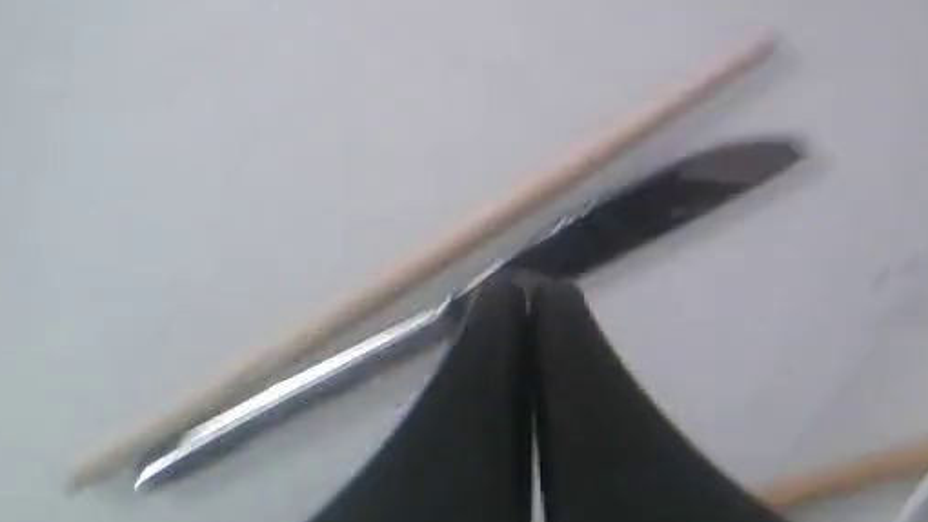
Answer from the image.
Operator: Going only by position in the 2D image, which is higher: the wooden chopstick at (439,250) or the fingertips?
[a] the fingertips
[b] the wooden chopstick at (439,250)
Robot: b
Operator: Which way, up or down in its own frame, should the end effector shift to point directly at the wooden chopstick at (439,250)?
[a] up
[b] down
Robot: b
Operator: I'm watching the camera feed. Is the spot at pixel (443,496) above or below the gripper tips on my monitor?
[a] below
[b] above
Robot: a
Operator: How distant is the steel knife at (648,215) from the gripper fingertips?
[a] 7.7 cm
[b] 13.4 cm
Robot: b
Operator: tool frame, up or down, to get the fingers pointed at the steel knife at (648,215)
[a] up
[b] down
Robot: b
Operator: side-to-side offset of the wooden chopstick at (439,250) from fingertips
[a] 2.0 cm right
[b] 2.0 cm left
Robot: b
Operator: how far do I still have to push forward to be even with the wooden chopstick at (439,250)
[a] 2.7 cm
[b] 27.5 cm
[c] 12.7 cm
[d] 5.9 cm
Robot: c
